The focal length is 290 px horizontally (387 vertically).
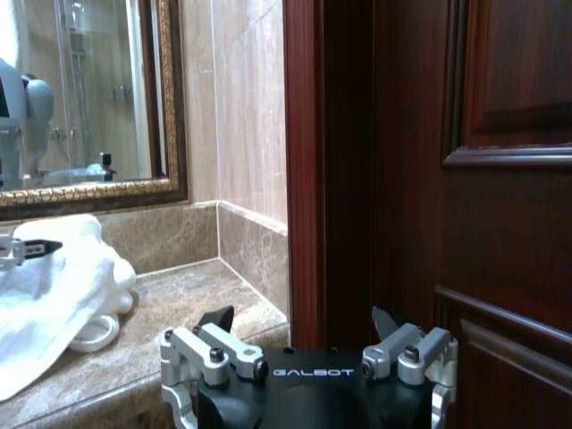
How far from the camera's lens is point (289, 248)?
0.476 meters

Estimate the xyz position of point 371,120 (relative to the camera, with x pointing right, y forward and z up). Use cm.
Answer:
(12.5, 45.3, 11.5)

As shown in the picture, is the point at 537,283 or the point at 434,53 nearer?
the point at 537,283

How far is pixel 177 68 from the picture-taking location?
2.326 ft

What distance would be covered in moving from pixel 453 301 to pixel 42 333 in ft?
1.834

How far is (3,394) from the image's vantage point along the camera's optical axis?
361 mm

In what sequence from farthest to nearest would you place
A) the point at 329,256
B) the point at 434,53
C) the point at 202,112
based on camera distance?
the point at 202,112
the point at 329,256
the point at 434,53

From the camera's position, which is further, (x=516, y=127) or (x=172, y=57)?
(x=172, y=57)

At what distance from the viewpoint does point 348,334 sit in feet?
1.545

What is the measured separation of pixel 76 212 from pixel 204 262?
11.60 inches

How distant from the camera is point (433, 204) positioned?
0.384m

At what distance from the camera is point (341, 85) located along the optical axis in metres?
0.422

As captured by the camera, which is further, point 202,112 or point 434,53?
point 202,112

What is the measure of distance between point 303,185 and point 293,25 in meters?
0.176

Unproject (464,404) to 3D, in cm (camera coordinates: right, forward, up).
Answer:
(21.9, 36.7, -17.6)

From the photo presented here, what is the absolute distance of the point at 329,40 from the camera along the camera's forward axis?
406 mm

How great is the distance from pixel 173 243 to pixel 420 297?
58.4 centimetres

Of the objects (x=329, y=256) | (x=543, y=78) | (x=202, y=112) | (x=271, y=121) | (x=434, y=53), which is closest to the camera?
(x=543, y=78)

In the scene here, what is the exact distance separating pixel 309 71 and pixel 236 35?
318 mm

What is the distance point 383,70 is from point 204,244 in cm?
55.4

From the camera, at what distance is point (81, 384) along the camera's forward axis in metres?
0.381

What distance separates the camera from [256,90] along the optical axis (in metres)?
0.586

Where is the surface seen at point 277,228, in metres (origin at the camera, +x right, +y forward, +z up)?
(-0.024, 0.520, -0.012)
